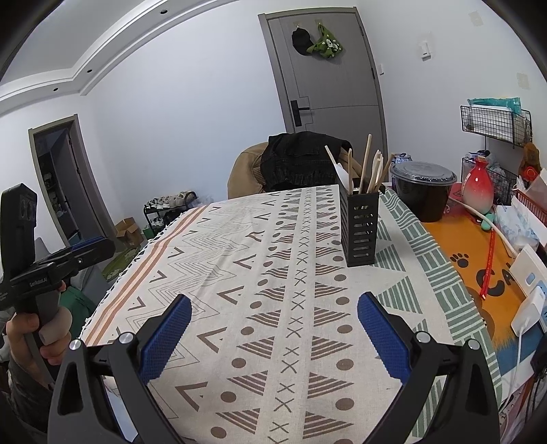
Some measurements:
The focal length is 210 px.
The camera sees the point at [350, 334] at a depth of 0.22 m.
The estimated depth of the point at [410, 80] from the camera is 0.82 m.
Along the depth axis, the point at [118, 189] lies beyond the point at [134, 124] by 0.44 m.
